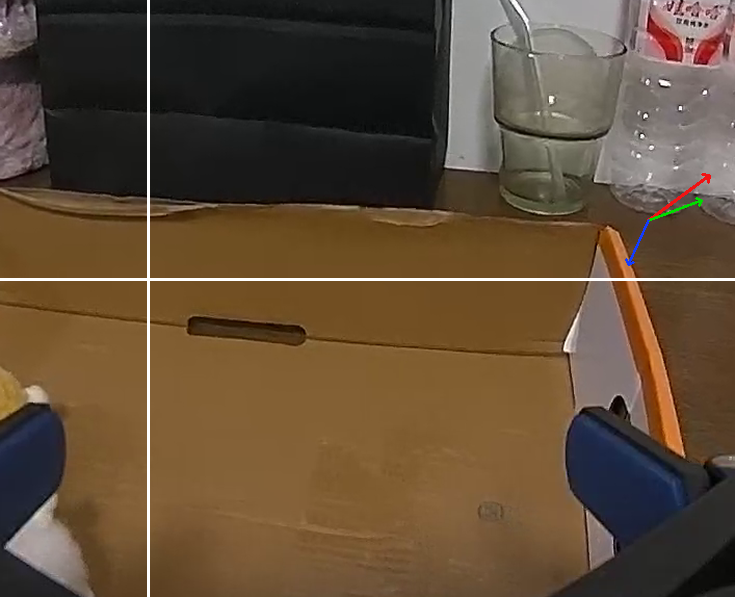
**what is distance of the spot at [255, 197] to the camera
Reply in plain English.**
From the viewpoint of this photo, the spot at [255, 197] is 46.7 cm away.

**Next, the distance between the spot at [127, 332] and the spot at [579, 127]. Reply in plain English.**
A string stretched from the spot at [127, 332] to the spot at [579, 127] would measure 28.6 cm.

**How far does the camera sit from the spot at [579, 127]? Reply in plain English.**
The depth at the spot at [579, 127] is 44.9 cm.

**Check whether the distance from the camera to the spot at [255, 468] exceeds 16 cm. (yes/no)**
Yes

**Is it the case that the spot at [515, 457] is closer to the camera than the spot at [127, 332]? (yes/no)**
Yes

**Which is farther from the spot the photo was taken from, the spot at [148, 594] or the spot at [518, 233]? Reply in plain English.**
Of the spot at [148, 594] and the spot at [518, 233], the more remote from the camera is the spot at [518, 233].

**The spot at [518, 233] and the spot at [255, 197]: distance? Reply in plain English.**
A straight line from the spot at [518, 233] to the spot at [255, 197] would be 19.6 cm long.

